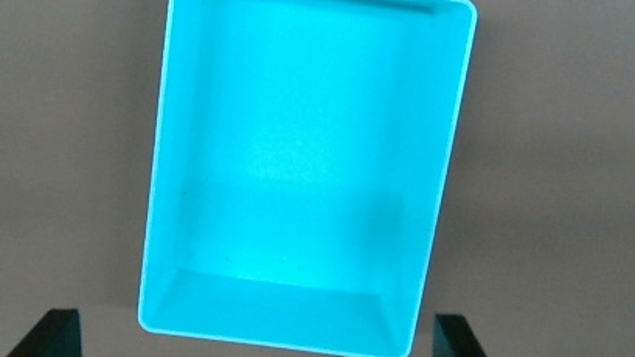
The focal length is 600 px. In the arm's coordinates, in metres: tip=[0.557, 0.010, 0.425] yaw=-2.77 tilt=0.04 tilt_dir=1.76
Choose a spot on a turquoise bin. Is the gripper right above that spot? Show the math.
Turquoise bin: at (314, 89)
Going straight down, the gripper lands at: (289, 101)
Gap right in the picture ≈ 0.024 m
Gap up in the picture ≈ 0.011 m
Picture right, in the arm's axes = (cos(yaw), sin(yaw)) = (cos(-2.77), sin(-2.77)) = (-0.932, -0.363)
Picture up, in the arm's axes = (-sin(yaw), cos(yaw)) = (0.363, -0.932)
Move = gap right · picture right + gap up · picture up = 0.024 · (-0.932, -0.363) + 0.011 · (0.363, -0.932) = (-0.018, -0.019) m
New position = tip + move = (0.557, 0.010) + (-0.018, -0.019) = (0.539, -0.009) m
Length of the move = √((-0.018)² + (-0.019)²) = 0.026 m
Lined up (within 0.02 m)? 0.026 ≥ 0.02, so no
